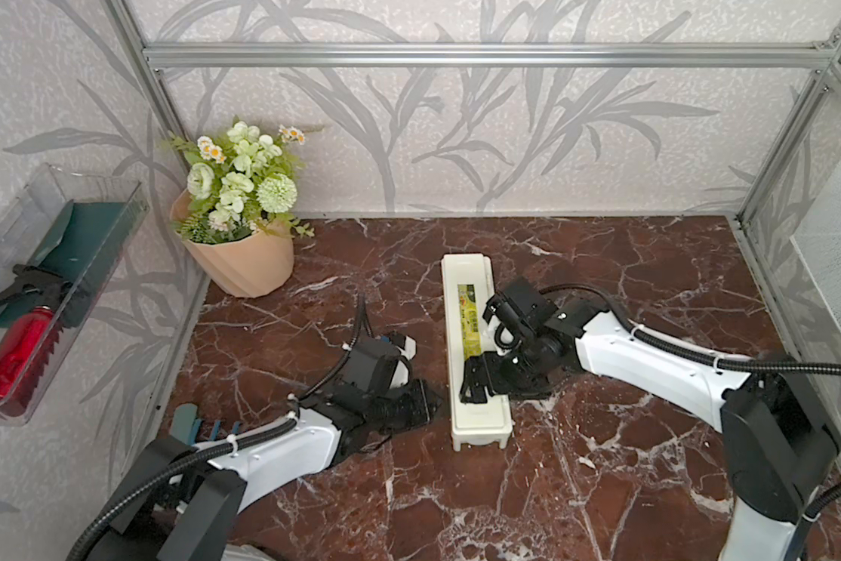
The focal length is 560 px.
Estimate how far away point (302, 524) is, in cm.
83.0
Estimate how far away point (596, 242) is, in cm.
119.5
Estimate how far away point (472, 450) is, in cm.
90.3
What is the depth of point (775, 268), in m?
1.186
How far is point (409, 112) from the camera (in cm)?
107.7
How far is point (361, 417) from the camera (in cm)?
69.3
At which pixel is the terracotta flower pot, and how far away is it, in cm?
(260, 263), 97.0 cm
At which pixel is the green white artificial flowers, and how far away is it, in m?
(240, 186), 0.880 m
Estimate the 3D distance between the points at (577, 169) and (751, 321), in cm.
45.7
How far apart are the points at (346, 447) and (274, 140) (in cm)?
50.9
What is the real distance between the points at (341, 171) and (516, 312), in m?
0.622
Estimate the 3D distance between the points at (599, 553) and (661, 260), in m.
0.605
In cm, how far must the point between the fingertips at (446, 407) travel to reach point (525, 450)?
14.7
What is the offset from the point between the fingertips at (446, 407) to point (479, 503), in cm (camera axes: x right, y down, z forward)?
5.2, 13.6, -4.0
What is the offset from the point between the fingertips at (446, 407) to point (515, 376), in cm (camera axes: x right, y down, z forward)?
9.8, -7.4, -12.5
